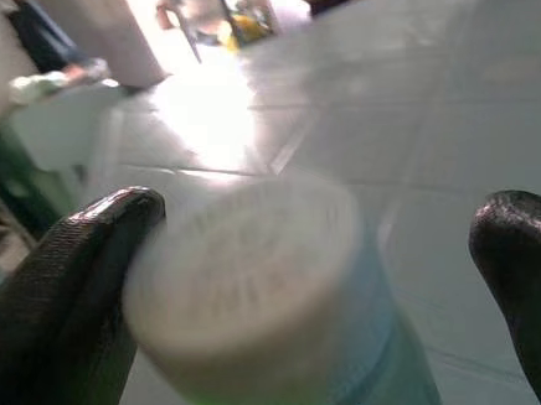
Which has the larger distance to the camera, the surface at (351, 108) or the ribbed white screw cap at (250, 273)?

surface at (351, 108)

Is the surface at (1, 331) or is the surface at (259, 56) the farther one from the camera?

surface at (259, 56)

Depth check: is the surface at (338, 103) in front of the surface at (114, 131) from the camera's point of view?

Yes.

What's the z-distance of the surface at (173, 124) from the camera? Answer in m. Leave out the unit.

0.57

What distance is the surface at (288, 341) from the camera at? Answer in m. Leave out the unit.

0.06

